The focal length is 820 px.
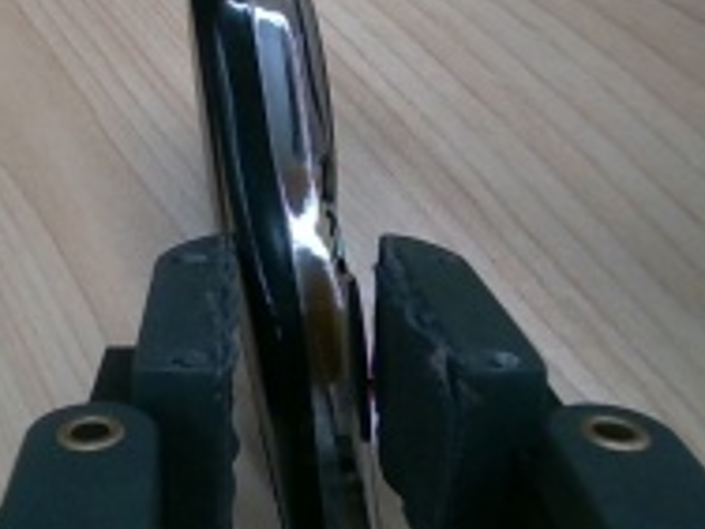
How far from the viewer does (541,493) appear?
0.07 meters

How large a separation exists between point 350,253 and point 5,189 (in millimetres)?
66

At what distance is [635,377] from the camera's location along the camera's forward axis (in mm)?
131

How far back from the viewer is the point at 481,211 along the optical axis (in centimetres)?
14.7

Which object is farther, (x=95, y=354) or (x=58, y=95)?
(x=58, y=95)

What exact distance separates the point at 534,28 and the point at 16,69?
10.9cm

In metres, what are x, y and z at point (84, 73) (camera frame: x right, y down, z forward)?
(-0.056, -0.040, 0.164)

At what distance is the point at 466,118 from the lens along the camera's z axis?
0.526 ft

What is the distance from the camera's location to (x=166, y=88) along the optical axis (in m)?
0.16

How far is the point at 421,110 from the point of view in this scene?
16.1 centimetres

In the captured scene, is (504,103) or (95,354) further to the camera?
(504,103)

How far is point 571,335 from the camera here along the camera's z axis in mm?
134

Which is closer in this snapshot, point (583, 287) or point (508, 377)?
point (508, 377)

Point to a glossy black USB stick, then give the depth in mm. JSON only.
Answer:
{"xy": [283, 272], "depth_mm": 87}

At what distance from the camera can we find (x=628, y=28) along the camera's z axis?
17.6 cm

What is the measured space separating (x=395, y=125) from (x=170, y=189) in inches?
1.76

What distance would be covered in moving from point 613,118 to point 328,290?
0.10 m

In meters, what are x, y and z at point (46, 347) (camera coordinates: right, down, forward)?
(-0.050, 0.014, 0.128)
